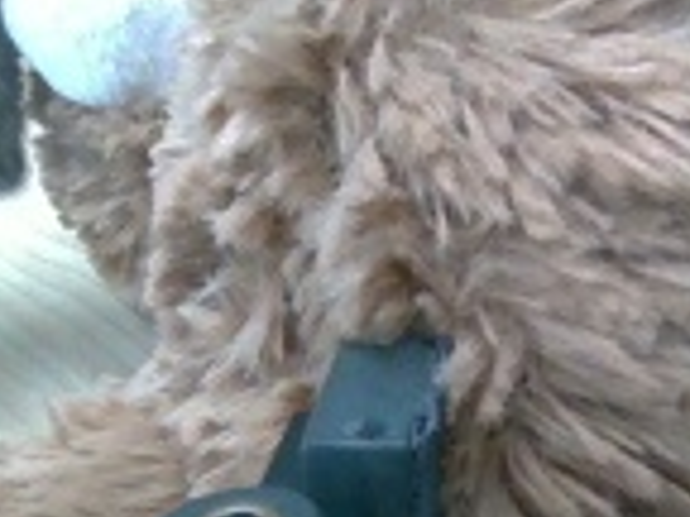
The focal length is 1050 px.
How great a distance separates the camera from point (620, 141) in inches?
3.03

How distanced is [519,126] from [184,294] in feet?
0.137

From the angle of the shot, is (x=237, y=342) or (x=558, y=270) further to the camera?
(x=237, y=342)

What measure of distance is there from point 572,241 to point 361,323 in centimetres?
1.9

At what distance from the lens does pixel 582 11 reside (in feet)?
0.264

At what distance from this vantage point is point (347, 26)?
90mm

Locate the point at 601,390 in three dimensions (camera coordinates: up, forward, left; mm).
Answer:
(-10, 76, -19)

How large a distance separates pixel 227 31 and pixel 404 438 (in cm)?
4.5

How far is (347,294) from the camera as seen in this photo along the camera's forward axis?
0.087m

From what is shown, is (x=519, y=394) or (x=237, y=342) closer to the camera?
(x=519, y=394)

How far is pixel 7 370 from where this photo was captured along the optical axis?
30.0cm

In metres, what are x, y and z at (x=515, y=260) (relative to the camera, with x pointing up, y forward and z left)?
(0.000, 0.080, -0.013)

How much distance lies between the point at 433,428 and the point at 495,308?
0.45 inches

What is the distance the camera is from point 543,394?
7.8 cm

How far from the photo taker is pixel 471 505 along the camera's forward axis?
80 millimetres

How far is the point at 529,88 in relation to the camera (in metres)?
0.081

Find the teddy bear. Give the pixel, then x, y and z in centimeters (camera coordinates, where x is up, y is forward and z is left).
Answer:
(610, 442), at (-1.4, 7.7, -2.0)
